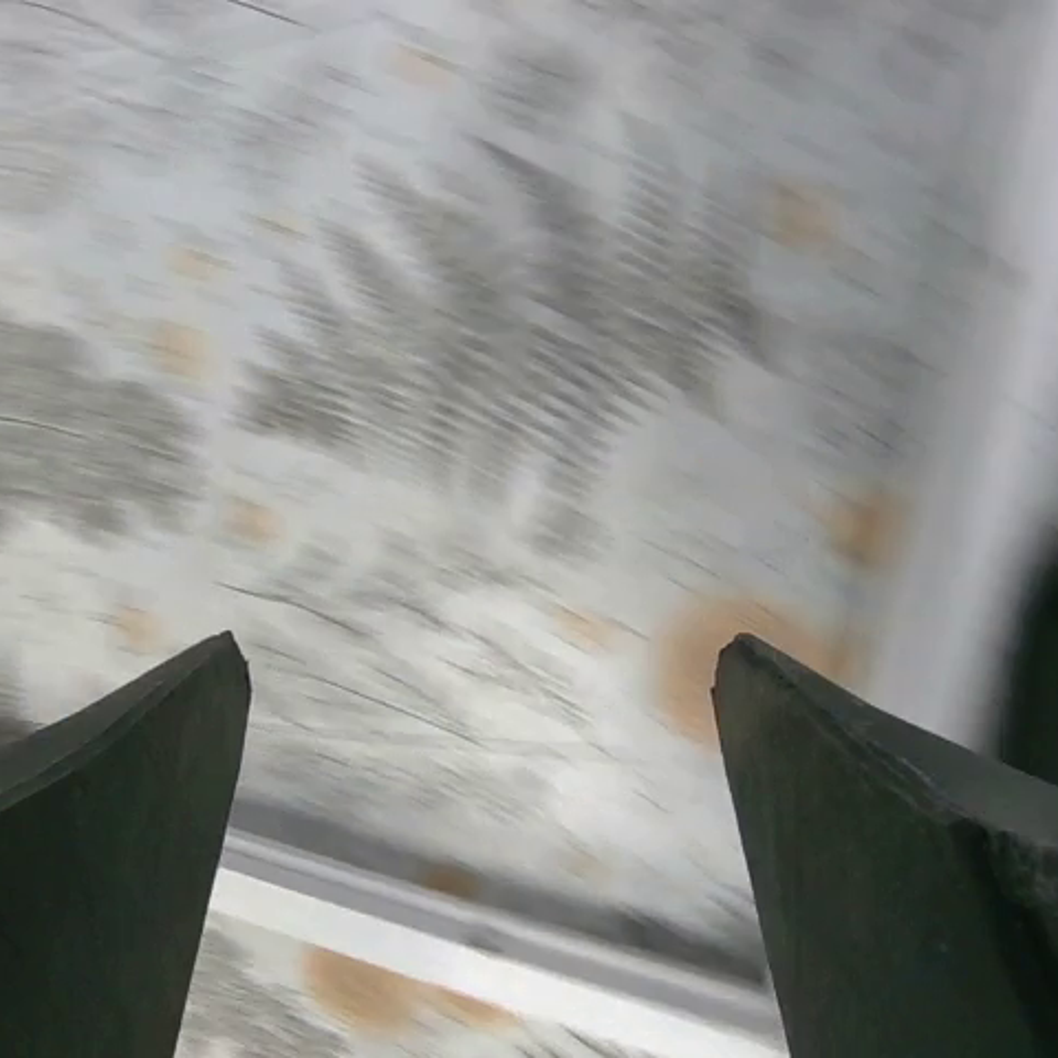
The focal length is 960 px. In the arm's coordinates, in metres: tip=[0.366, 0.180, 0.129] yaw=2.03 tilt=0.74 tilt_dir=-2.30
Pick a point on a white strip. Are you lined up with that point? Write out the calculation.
White strip: at (984, 483)
Where the gripper would land, going straight down: (628, 520)
Offset right in the image ~ 0.089 m
Offset up in the image ~ 0.014 m
Image right, in the arm's axes = (cos(yaw), sin(yaw)) = (cos(2.03), sin(2.03)) = (-0.443, 0.896)
Image up, in the arm's axes = (-sin(yaw), cos(yaw)) = (-0.896, -0.443)
Move = offset right * image right + offset up * image up = 0.089 * (-0.443, 0.896) + 0.014 * (-0.896, -0.443) = (-0.052, 0.074) m
New position = tip + move = (0.366, 0.180) + (-0.052, 0.074) = (0.314, 0.254) m
Length of the move = sqrt((-0.052)**2 + 0.074**2) = 0.090 m
Lined up (within 0.02 m)? 0.090 >= 0.02, so no
